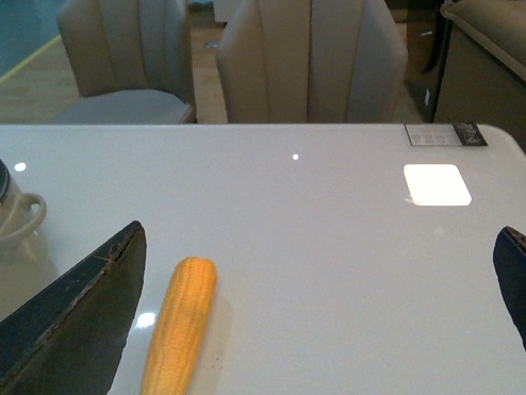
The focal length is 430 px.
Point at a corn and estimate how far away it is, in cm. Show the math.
Position in the image: (185, 309)
Endpoints: (157, 322), (202, 334)
Span in pixels = √((202 - 157)² + (334 - 322)²) = 47 px
Actual span ≈ 4.5 cm
Depth = focal length × actual span / span in pixels = 430 × 4.5 / 47 = 41.2 cm
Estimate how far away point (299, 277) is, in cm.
52.0
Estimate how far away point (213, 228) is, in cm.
59.7
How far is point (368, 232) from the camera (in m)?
0.592
